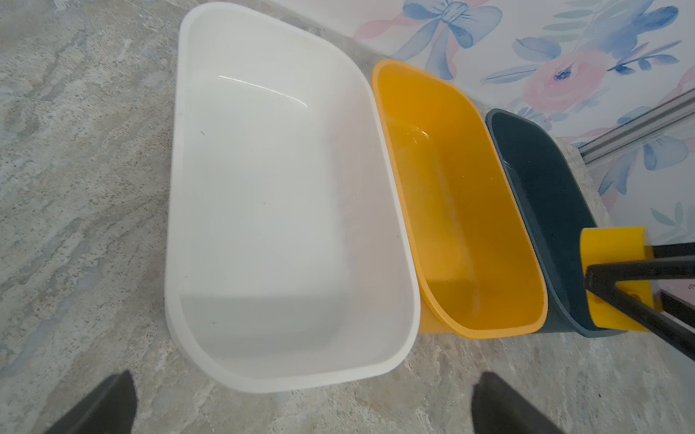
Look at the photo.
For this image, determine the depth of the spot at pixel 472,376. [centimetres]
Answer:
The distance from the camera to the spot at pixel 472,376 is 35.0 cm.
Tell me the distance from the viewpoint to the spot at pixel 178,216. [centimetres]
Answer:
From where the picture was taken, the spot at pixel 178,216 is about 16.9 cm away.
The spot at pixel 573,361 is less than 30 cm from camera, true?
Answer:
no
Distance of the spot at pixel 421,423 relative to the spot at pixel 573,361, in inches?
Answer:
Straight-line distance, the spot at pixel 573,361 to the spot at pixel 421,423: 10.1 in.
